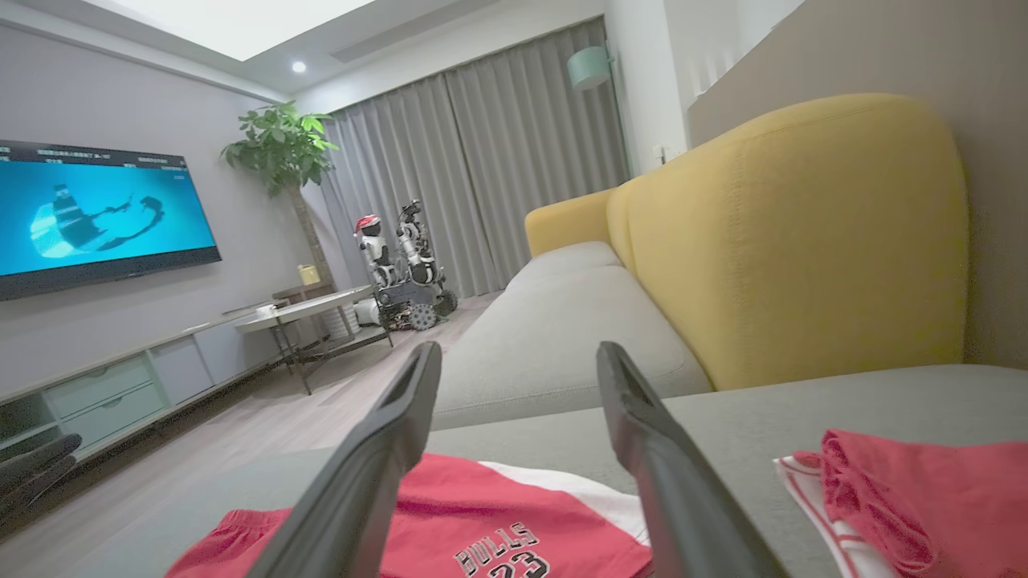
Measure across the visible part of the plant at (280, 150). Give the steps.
True size: about 65.1 cm
Edge pixels: (263, 184), (300, 113)
Apparent size = sqrt((300 - 263)^2 + (184 - 113)^2) = 80 px
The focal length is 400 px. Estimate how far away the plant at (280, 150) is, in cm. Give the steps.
Distance from the camera = focal length * true size / apparent size = 400 * 65.1 / 80 = 325.5 cm
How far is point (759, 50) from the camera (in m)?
0.930
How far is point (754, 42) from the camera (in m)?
1.463
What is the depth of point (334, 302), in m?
2.251
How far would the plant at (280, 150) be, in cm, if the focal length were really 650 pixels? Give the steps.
Distance from the camera = focal length * true size / apparent size = 650 * 65.1 / 80 = 528.9 cm
